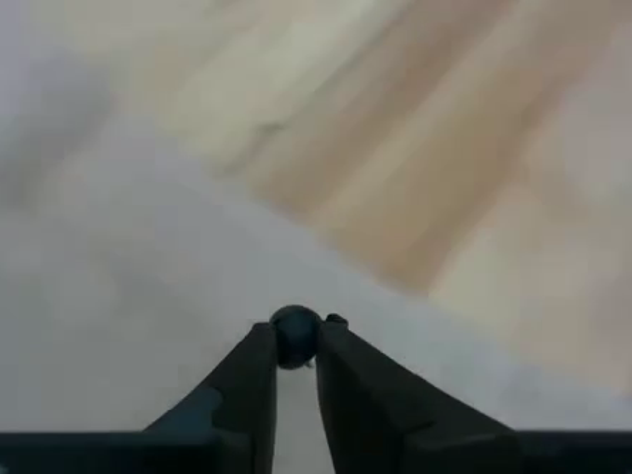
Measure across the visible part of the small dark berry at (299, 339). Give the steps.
True size ≈ 1.4 cm
Opposite edges: (293, 304), (304, 366)
Size in pixels = √((304 − 293)² + (366 − 304)²) = 63 px
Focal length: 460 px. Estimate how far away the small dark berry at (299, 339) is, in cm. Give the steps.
Distance = focal length × true size / size in pixels = 460 × 1.4 / 63 = 10.2 cm
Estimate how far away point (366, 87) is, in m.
0.170
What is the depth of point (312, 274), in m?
0.145
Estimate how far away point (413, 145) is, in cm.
17.0
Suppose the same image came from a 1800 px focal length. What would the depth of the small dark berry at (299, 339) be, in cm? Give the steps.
Distance = focal length × true size / size in pixels = 1800 × 1.4 / 63 = 40.0 cm
